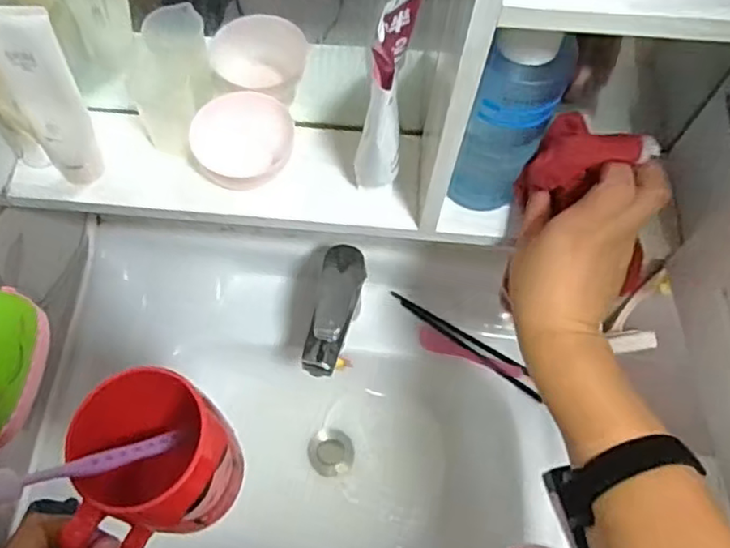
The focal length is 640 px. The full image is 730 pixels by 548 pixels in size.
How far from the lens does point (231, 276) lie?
0.791 metres

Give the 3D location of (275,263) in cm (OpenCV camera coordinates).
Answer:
(-11.4, -1.3, 79.6)

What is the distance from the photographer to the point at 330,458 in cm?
81.8

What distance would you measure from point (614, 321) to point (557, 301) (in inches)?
18.77

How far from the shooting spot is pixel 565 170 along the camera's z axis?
0.463 meters

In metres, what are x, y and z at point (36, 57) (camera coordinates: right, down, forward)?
(-0.227, -0.150, 0.427)

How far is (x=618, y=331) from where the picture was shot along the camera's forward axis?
2.918 feet

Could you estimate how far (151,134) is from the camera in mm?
544

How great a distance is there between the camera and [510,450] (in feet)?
2.500

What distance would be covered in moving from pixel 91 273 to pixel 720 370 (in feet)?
2.091

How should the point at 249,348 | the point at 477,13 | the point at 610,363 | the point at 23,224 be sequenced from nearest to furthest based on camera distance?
the point at 477,13, the point at 610,363, the point at 23,224, the point at 249,348

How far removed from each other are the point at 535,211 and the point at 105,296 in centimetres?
50.3

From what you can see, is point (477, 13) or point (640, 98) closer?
point (477, 13)

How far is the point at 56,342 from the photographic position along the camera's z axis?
0.690 metres

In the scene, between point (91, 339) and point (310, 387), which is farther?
point (310, 387)

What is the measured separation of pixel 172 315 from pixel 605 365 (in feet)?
1.694

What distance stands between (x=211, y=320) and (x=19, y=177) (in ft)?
1.019

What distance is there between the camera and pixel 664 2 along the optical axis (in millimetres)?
339

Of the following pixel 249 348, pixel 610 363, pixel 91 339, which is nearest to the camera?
pixel 610 363

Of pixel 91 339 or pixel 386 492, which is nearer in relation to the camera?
pixel 91 339

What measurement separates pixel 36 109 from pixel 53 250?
0.213 meters

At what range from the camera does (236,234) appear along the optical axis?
774 millimetres

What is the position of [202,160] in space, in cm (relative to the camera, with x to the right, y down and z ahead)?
(-13.2, -9.2, 51.0)
